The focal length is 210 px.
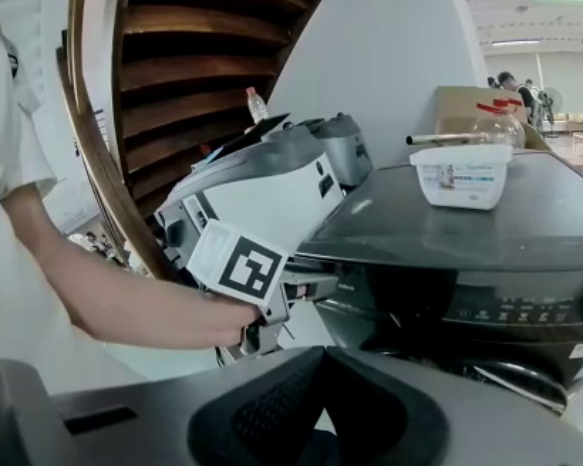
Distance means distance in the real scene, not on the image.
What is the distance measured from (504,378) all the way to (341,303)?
0.296m

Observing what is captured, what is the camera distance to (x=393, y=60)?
1.105m

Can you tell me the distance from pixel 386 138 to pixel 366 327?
1454 mm

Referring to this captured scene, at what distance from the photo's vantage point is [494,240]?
206mm

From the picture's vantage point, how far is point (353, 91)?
53.00 inches

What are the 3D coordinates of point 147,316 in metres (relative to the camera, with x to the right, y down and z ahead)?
(-0.138, 0.075, 0.180)

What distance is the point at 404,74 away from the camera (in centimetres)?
112.0

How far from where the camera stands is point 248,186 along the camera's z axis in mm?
595

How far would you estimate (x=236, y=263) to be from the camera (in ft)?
0.663

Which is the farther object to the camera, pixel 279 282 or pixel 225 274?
pixel 279 282

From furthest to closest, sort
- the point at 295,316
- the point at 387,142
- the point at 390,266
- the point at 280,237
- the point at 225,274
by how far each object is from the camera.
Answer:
the point at 387,142
the point at 295,316
the point at 280,237
the point at 390,266
the point at 225,274

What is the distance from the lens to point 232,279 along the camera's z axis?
200mm

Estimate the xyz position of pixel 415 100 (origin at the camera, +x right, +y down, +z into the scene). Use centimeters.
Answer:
(79.7, -91.5, 116.9)

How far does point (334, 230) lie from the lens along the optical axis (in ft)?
1.364

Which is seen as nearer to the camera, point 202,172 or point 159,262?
point 202,172

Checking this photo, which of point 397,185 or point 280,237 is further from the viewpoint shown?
point 280,237

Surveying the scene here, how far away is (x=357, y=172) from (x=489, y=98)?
99.3 cm

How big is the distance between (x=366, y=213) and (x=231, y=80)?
1.483 m

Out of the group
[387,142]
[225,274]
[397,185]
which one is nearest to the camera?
[225,274]

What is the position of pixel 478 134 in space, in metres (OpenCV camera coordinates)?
(0.760, -0.435, 0.654)

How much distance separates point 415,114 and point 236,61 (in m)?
1.262

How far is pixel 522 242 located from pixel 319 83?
1.692m

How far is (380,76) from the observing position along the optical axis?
3.939 feet
